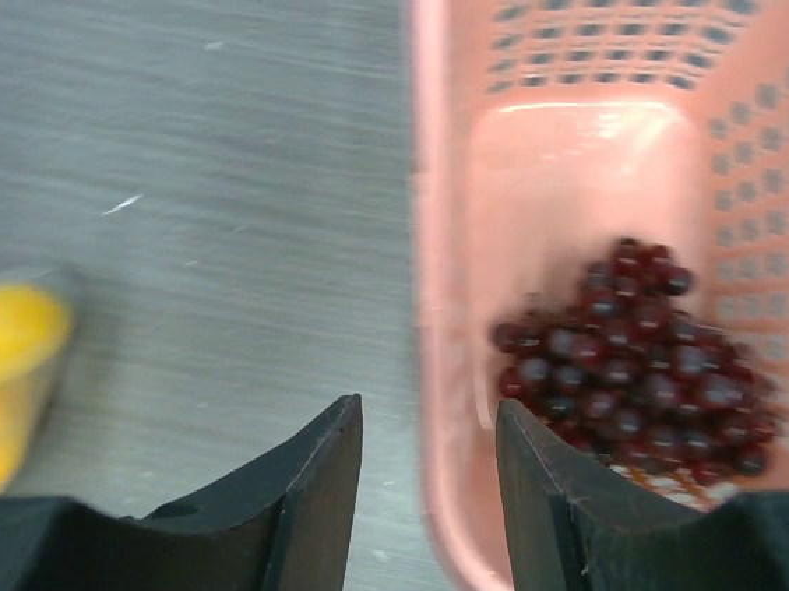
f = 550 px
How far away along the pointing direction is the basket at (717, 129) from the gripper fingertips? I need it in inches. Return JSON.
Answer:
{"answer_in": 9.0}
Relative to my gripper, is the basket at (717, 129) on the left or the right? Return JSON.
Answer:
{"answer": "right"}
